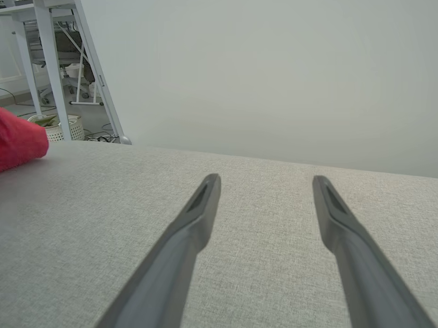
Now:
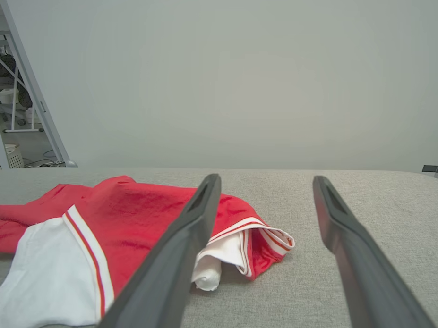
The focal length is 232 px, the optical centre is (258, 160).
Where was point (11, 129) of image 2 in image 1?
[76, 101]
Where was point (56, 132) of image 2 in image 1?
[113, 107]
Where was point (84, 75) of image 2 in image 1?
[141, 50]
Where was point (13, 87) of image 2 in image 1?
[79, 62]
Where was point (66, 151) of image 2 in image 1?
[121, 127]
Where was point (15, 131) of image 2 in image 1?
[79, 104]
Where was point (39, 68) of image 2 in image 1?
[99, 41]
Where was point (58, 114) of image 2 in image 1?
[115, 89]
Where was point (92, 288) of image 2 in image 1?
hidden
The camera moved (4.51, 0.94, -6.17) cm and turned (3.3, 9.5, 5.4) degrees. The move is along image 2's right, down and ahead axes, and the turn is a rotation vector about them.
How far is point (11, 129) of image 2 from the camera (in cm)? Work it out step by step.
Same point in image 1: (76, 101)
Lens distortion: too large to triangulate
Depth by eye ≈ 196.1 cm
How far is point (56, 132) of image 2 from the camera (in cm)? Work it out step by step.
Same point in image 1: (113, 107)
Lens distortion: too large to triangulate
Depth by eye ≈ 76.0 cm
